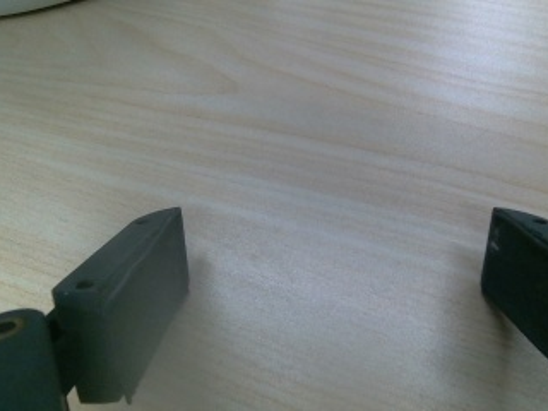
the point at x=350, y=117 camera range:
5.7 in
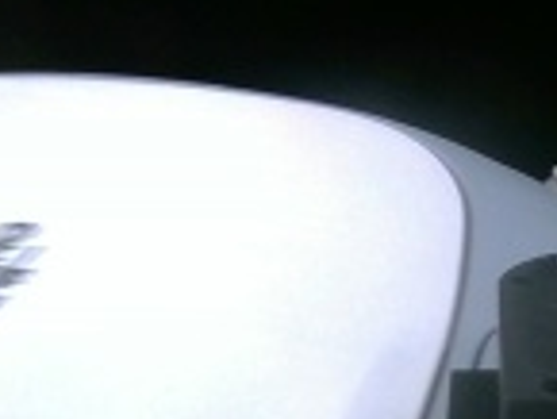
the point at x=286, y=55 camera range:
47.5 in
